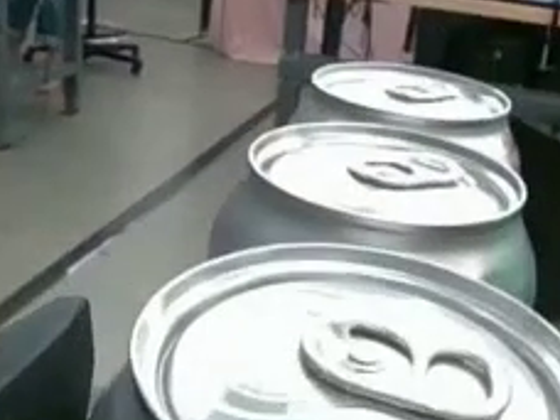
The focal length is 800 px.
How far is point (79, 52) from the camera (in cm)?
351.2
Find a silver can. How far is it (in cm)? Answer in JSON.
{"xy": [350, 185], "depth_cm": 14.8}
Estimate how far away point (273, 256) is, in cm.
11.1
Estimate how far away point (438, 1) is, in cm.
255.2
